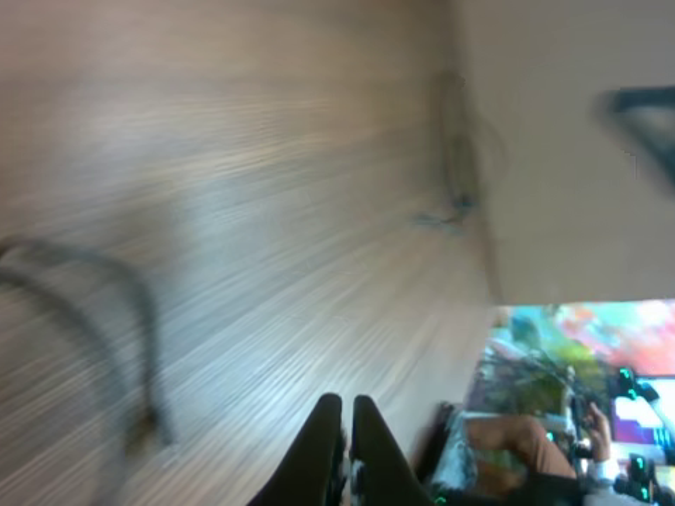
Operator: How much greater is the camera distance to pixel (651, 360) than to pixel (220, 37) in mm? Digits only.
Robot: 1524
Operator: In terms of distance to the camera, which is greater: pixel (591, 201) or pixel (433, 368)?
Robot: pixel (591, 201)
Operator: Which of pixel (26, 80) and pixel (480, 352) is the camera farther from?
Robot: pixel (480, 352)
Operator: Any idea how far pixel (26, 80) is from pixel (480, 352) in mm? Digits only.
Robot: 713
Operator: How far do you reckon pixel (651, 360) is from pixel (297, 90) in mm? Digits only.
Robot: 2041
